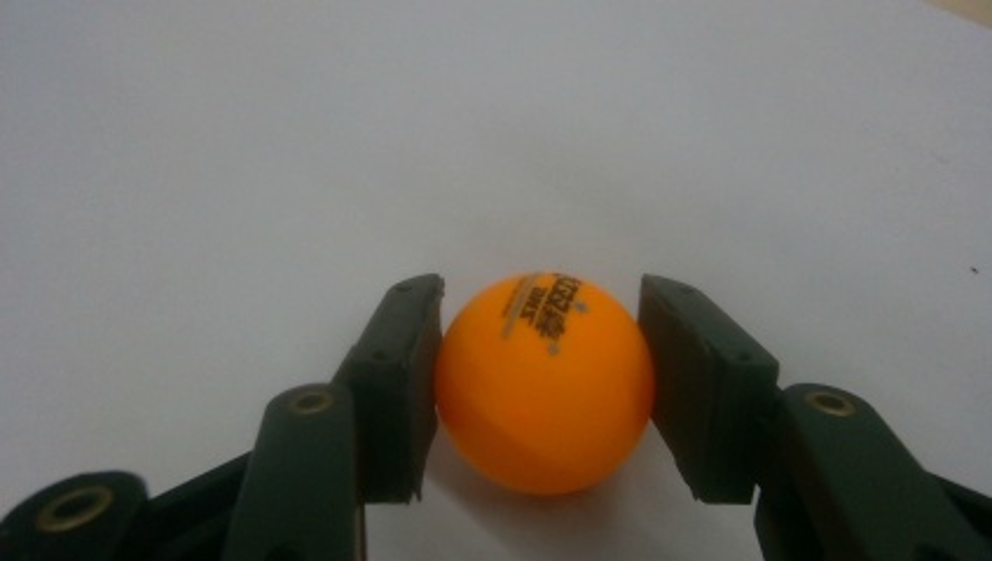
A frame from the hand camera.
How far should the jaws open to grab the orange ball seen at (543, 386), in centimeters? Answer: 3.3 cm
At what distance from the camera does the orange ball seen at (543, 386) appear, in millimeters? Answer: 68 mm
